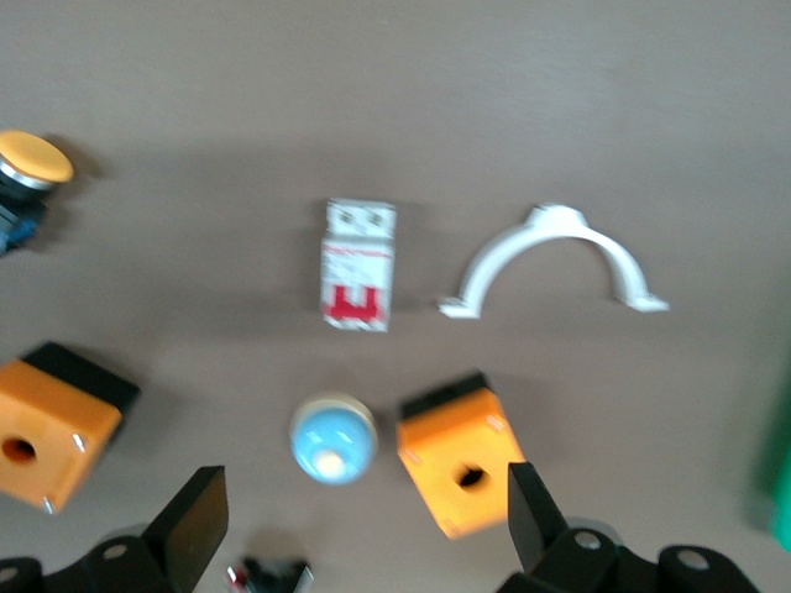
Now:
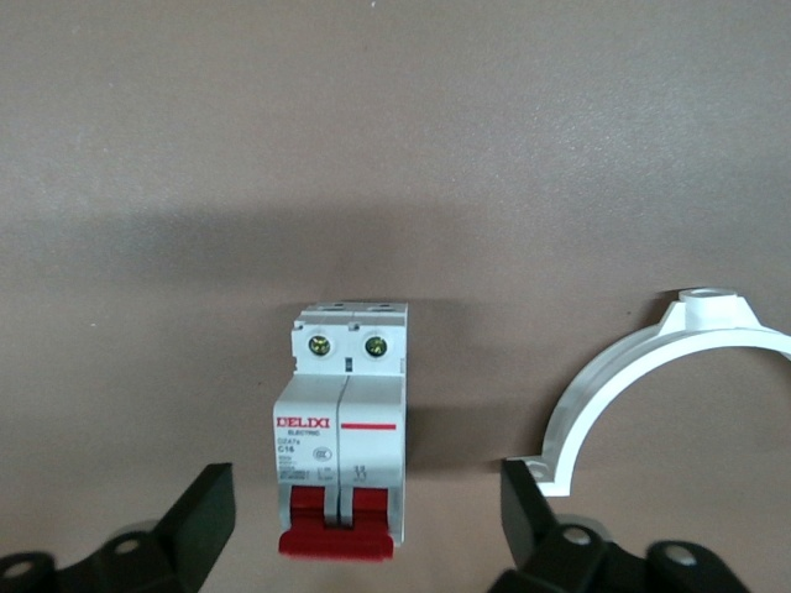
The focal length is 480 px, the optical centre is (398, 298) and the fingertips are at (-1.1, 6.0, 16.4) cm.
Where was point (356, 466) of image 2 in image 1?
[368, 277]
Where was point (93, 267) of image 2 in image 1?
[198, 171]
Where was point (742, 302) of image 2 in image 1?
[577, 213]
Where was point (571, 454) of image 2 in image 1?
[476, 291]
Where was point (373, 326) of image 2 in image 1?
[376, 209]
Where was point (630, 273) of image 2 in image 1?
[518, 192]
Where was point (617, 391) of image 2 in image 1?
[505, 259]
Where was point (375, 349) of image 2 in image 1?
[377, 221]
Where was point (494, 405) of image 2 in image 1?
[436, 266]
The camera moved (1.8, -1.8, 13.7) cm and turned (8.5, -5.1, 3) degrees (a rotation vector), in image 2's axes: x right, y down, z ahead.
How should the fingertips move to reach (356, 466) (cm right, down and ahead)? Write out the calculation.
Same point in image 1: (368, 277)
Lens distortion: small
With the camera's turn undone = (368, 277) rotated by (-8.5, 5.1, -3) degrees = (412, 349)
Parallax in y = 349 − 466 = -117 px
Pixels from centre = 349 − 298 = 51 px
Depth = (focal length × move down − pixels from centre × move ahead) / parallax = (480 × (-1.8) − 51 × 13.7) / (-117) = (-864 − 698.7) / (-117) = -1562.7 / (-117) = 13.4 cm
Right of the camera = (x − centre x) × depth / focal length = (356 − 398) × 13.4 / 480 = -1.2 cm
Down from the camera = (y − centre y) × depth / focal length = (466 − 298) × 13.4 / 480 = 4.7 cm
From the fingertips = (right, down, depth) − fingertips = (-1.2, 4.7, 13.4) − (-1.1, 6.0, 16.4) = (-0.1, -1.3, -3.0) cm
Is that point where the fingertips would close? maybe
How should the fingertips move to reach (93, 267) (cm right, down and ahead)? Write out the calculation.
Same point in image 1: (198, 171)
Lens distortion: small
With the camera's turn undone = (198, 171) rotated by (-8.5, 5.1, -3) degrees = (247, 256)
Parallax in x = 247 − 93 = 154 px
Pixels from centre = 247 − 398 = -151 px
Depth = (focal length × move right − pixels from centre × move ahead) / parallax = (480 × 1.8 − (-151) × 13.7) / 154 = (864 − (-2068.7)) / 154 = 2932.7 / 154 = 19.0 cm
Right of the camera = (x − centre x) × depth / focal length = (93 − 398) × 19.0 / 480 = -12.1 cm
Down from the camera = (y − centre y) × depth / focal length = (267 − 298) × 19.0 / 480 = -1.2 cm
From the fingertips = (right, down, depth) − fingertips = (-12.1, -1.2, 19.0) − (-1.1, 6.0, 16.4) = (-11.0, -7.2, 2.6) cm
Is that point where the fingertips would close? no
